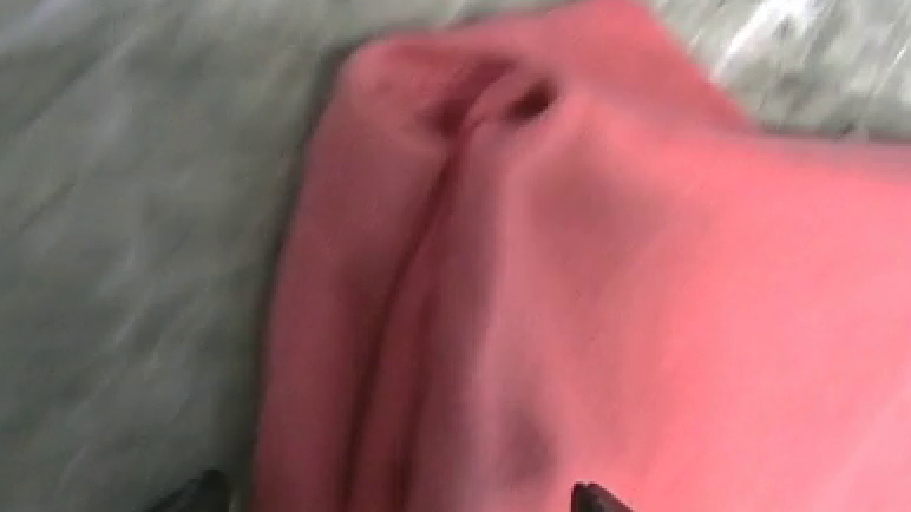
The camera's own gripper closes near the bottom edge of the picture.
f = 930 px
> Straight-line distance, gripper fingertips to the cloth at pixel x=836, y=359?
10.2 cm
